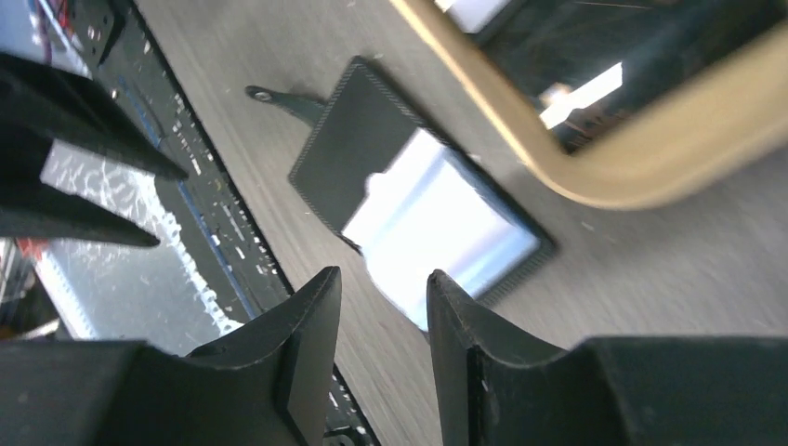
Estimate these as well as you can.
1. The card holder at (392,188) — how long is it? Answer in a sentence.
At full length, the card holder at (392,188) measures close to 15.6 cm.
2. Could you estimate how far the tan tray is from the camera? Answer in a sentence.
Measured from the camera, the tan tray is 15.5 cm away.
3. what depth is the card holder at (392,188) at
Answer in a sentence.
In camera coordinates, the card holder at (392,188) has a depth of 24.3 cm.
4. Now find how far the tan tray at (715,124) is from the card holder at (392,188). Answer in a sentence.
The distance separating the card holder at (392,188) and the tan tray at (715,124) is roughly 15.4 cm.
